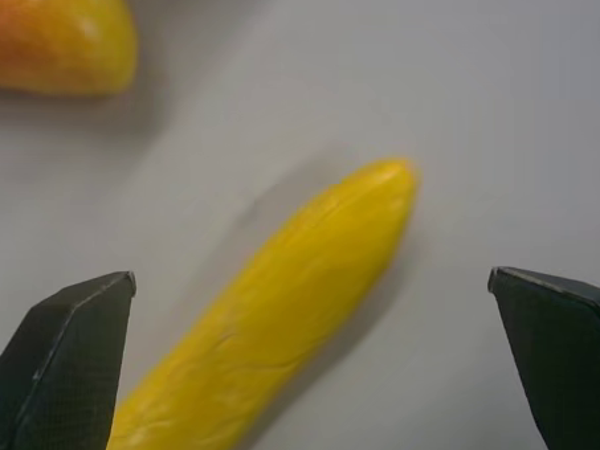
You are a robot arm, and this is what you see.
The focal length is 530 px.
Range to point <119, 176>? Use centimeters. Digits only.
17.2
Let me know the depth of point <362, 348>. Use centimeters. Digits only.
15.0
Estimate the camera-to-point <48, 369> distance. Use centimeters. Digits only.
6.1
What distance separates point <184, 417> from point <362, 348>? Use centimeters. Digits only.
5.3
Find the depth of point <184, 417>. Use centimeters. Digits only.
13.5
